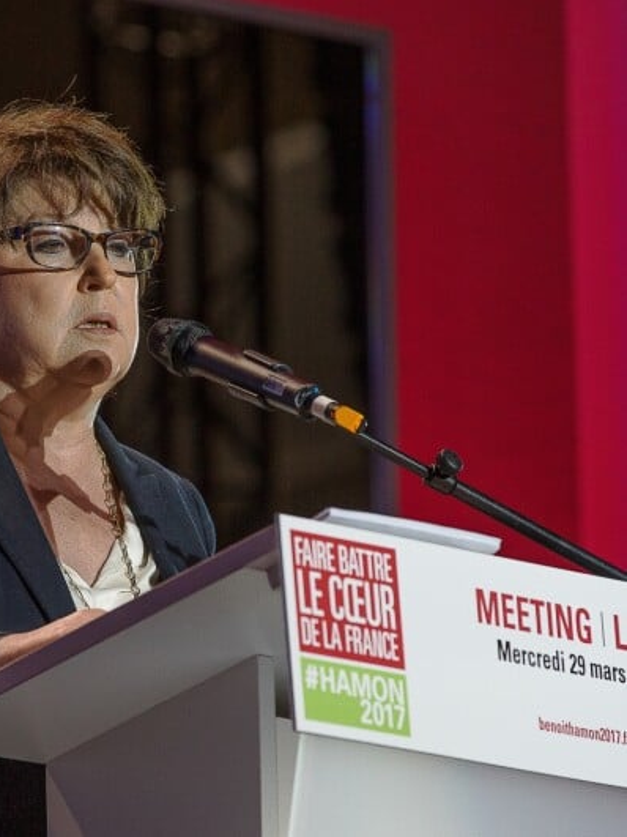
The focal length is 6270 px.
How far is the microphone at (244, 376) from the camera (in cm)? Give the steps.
Opposite edges: (149, 331), (362, 433)
Real size across the line of sight ≈ 17.1 cm
Size in the image = √((362 − 149)² + (433 − 331)²) = 236 px
Depth = focal length × real size ÷ size in the image = 6270 × 17.1 ÷ 236 = 454.3 cm
